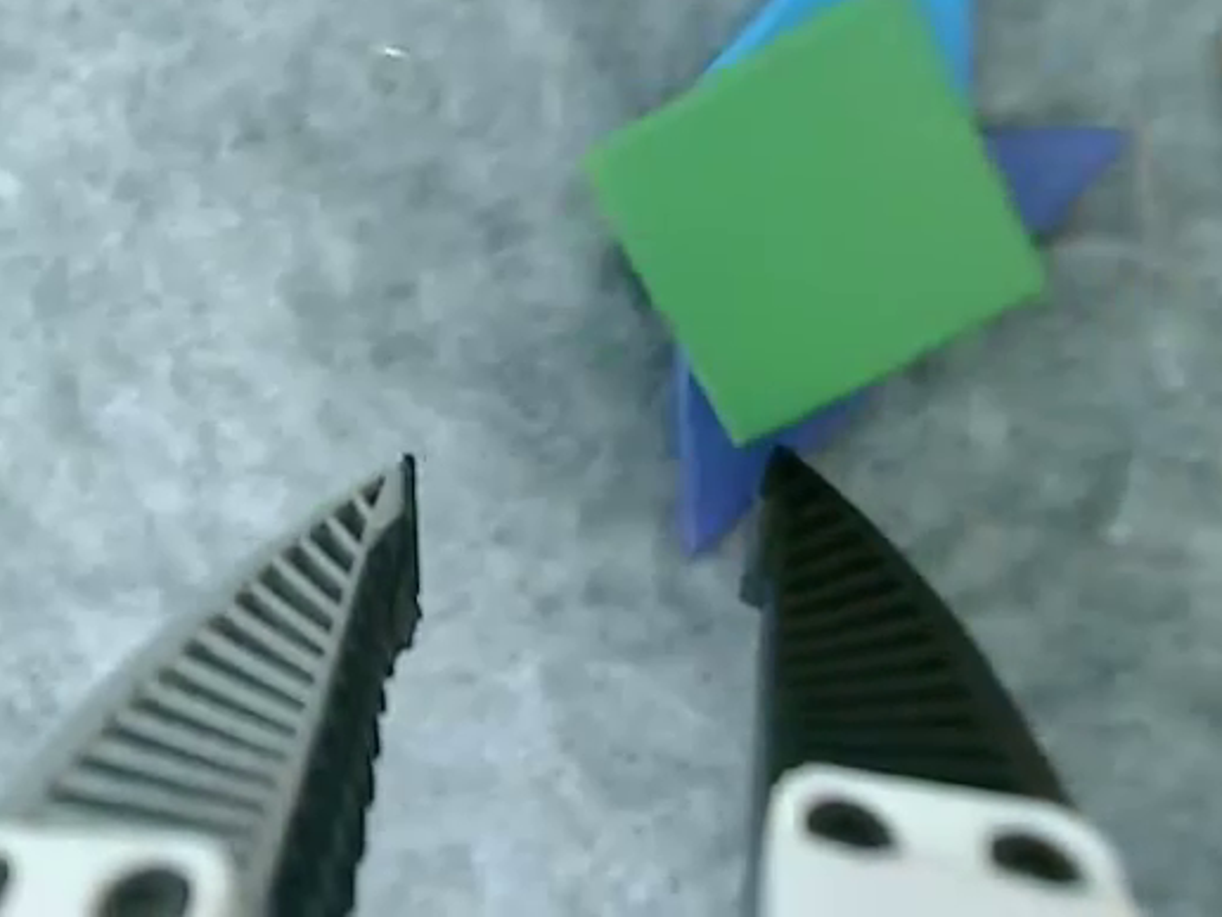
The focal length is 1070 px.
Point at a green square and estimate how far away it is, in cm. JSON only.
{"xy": [813, 216], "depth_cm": 10.4}
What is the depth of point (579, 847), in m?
0.14
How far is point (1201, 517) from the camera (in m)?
0.12
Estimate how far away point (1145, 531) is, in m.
0.12
